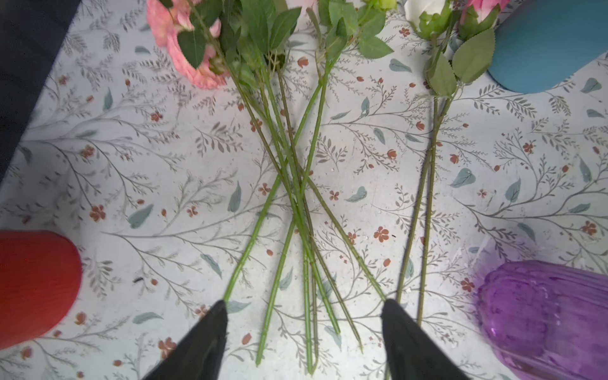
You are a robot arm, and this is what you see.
Q: To pan the camera from the matte teal cylinder located at x=552, y=37 toward the pink rose located at x=201, y=77, which way should it turn, left or right?
A: left
Q: If you reflected this image in a mirror held along its side edge, would the reflection show the matte teal cylinder located at x=552, y=37 to the right or left of the pink rose located at x=201, y=77?
A: left
